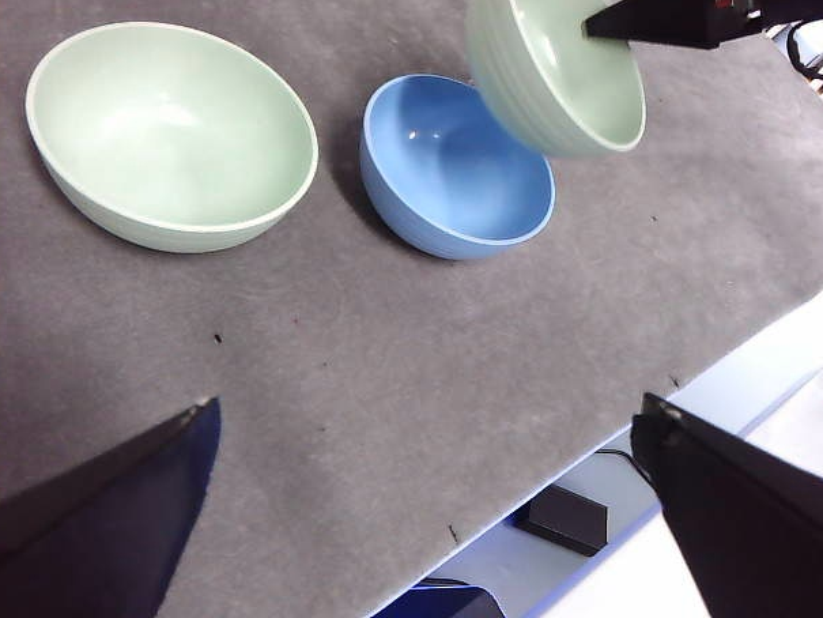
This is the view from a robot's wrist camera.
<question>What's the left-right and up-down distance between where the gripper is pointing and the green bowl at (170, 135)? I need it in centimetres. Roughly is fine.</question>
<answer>Approximately 15 centimeters to the left and 3 centimeters up.</answer>
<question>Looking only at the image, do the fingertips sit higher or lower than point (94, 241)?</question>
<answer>In the image, the fingertips appear lower than point (94, 241).</answer>
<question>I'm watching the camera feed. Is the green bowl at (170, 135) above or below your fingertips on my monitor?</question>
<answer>In the frame, the green bowl at (170, 135) is above the fingertips.</answer>
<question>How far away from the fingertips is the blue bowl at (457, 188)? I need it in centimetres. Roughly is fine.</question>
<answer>roughly 34 centimeters</answer>
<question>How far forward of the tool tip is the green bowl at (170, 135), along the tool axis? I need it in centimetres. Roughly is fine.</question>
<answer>The green bowl at (170, 135): 26 centimeters.</answer>
